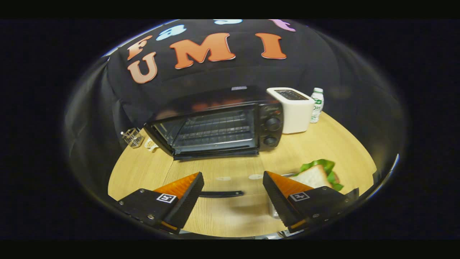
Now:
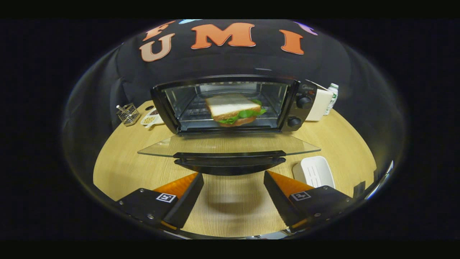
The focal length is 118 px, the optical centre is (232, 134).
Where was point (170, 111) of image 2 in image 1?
[163, 140]
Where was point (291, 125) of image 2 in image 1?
[267, 144]
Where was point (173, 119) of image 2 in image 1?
[167, 146]
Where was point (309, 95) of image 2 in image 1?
[276, 115]
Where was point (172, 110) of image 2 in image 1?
[164, 139]
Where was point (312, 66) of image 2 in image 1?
[298, 70]
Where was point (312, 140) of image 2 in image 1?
[295, 153]
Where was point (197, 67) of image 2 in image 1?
[187, 88]
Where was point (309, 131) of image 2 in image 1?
[294, 143]
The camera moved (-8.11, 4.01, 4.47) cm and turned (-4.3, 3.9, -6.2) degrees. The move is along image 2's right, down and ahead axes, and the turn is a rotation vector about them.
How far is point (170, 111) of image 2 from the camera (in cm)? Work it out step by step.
Match in image 1: (163, 140)
Lens distortion: too large to triangulate
Estimated depth ≈ 25.7 cm
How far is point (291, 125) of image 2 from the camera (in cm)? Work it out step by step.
Match in image 1: (267, 144)
Lens distortion: too large to triangulate
Estimated depth ≈ 27.3 cm
